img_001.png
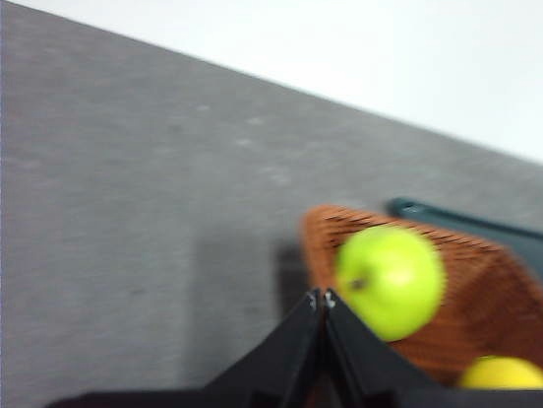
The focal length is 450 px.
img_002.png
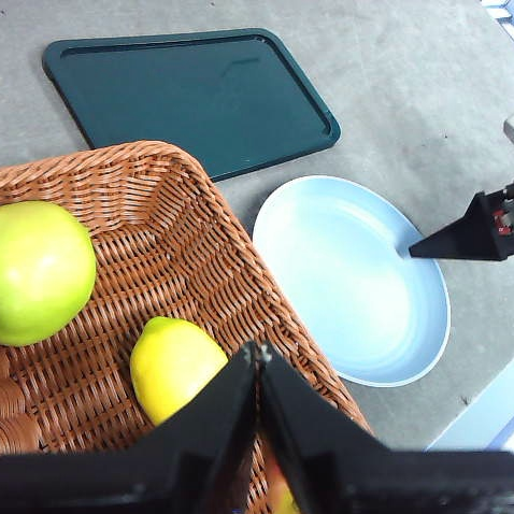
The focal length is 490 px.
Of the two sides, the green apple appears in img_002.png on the left.
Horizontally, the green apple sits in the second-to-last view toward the right.
